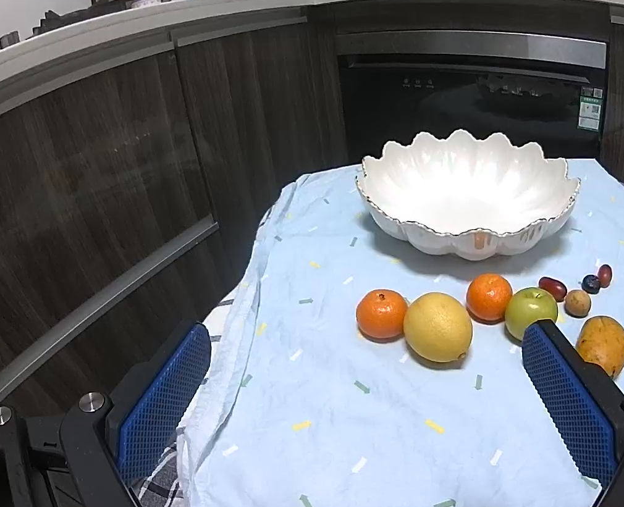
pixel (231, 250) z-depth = 76.5 centimeters
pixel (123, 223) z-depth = 55.3 centimeters
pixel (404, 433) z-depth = 25.0 centimeters
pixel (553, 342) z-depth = 8.6 centimeters
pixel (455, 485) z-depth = 20.6 centimeters
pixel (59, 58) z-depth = 38.2 centimeters
